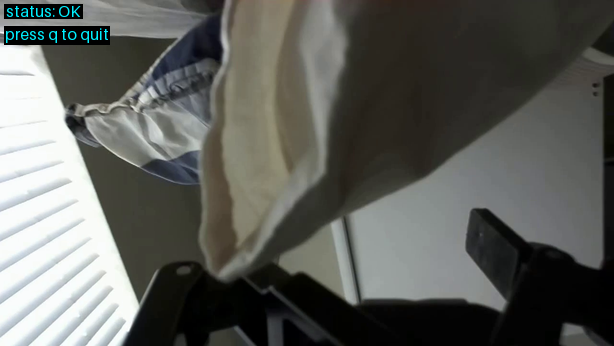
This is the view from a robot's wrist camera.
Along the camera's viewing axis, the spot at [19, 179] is 24 inches out.
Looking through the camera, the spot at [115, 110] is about 15 inches away.
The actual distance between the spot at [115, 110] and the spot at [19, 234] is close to 16 inches.
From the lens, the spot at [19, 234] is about 24 inches away.
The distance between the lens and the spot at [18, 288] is 23 inches.
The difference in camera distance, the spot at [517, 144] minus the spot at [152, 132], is 10 inches.
